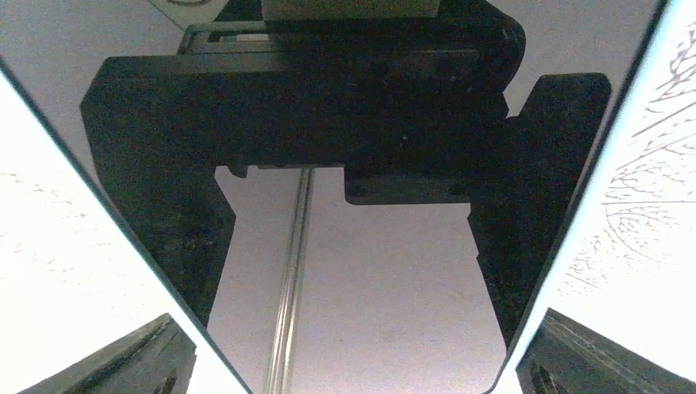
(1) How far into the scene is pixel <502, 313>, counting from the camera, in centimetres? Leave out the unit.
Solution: 7.6
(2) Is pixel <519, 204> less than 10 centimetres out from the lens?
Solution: yes
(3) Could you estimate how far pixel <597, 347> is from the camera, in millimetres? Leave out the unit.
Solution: 66
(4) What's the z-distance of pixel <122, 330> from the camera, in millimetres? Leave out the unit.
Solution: 100
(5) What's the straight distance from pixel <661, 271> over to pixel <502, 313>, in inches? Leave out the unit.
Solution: 1.7
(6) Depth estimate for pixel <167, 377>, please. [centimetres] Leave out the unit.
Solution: 8.4
